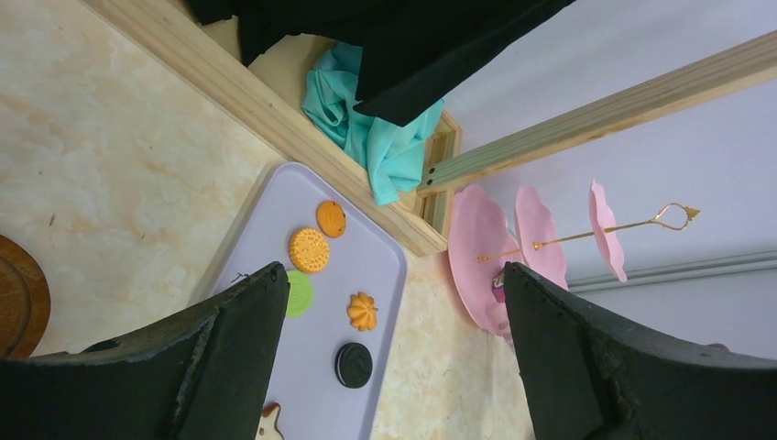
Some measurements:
what's the camera-frame offset from the green round seen at (300, 291) to the black round seen at (355, 357) (left/right, up/down, forward/back)? Answer in meters. Positive means right and up and forward. [0.052, -0.076, 0.026]
The black round seen at (355, 357) is where the brown coaster seen at (25, 302) has to end up. Which way does it move, left or right? right
Looking at the brown coaster seen at (25, 302), would the black round seen at (355, 357) have to come closer to the camera or go farther from it to end up there? closer
